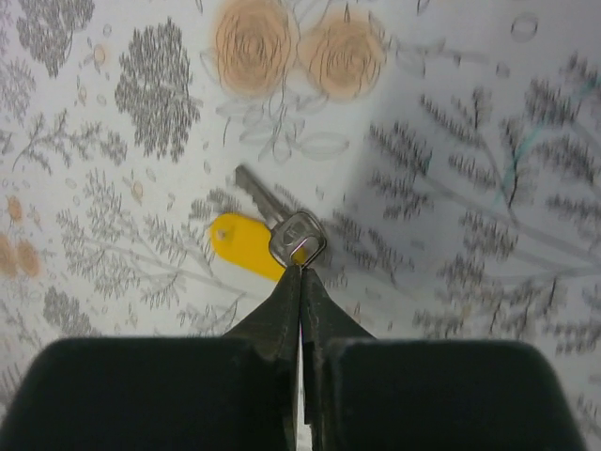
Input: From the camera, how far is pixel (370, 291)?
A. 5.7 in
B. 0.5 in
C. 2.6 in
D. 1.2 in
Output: A
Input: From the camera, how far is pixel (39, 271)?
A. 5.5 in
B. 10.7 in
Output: B
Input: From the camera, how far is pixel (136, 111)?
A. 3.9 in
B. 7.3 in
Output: B
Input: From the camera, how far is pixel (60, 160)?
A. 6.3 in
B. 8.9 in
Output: B
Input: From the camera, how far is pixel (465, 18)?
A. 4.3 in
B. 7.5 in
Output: A
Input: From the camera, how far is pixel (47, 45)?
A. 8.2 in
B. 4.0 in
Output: A
